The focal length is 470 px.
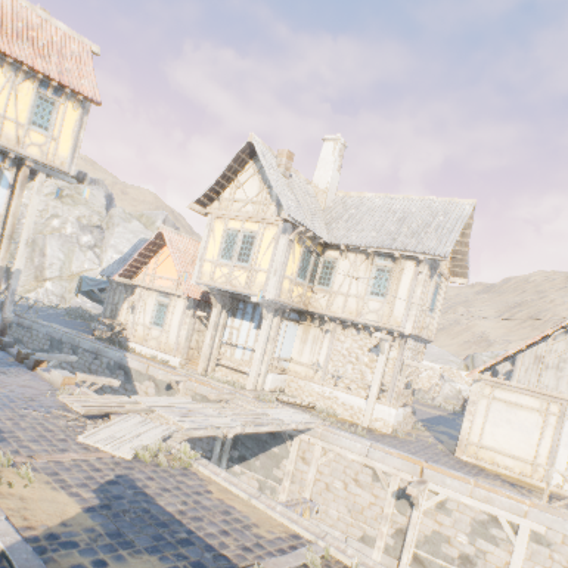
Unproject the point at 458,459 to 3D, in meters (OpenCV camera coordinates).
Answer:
(6.19, 6.31, 16.54)

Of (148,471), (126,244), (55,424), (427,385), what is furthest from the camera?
(126,244)

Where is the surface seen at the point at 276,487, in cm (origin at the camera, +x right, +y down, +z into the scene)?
(-27, 730, 1629)

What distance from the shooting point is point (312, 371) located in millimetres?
20591

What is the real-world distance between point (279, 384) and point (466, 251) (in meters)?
10.1

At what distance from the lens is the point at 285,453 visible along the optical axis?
53.8 feet

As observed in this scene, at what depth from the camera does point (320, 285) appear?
67.4 ft

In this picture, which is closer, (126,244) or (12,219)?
(12,219)

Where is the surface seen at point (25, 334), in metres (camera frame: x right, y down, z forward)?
(-14.19, 2.83, 25.38)

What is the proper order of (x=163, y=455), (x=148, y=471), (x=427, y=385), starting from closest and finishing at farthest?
1. (x=148, y=471)
2. (x=163, y=455)
3. (x=427, y=385)

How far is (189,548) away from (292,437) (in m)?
10.7

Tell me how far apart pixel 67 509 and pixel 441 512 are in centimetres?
1122

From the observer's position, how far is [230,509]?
24.8 feet

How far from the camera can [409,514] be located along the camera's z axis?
1399 centimetres

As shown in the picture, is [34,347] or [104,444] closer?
[104,444]

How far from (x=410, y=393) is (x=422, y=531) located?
7.57m

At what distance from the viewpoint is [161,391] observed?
19785 millimetres

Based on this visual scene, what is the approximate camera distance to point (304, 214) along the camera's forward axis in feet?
63.0

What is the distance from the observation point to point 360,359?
19.6 metres

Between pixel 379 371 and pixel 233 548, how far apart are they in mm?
13088

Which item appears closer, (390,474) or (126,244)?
(390,474)

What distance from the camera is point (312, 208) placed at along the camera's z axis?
20911 millimetres

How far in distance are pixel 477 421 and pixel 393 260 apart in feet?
22.4
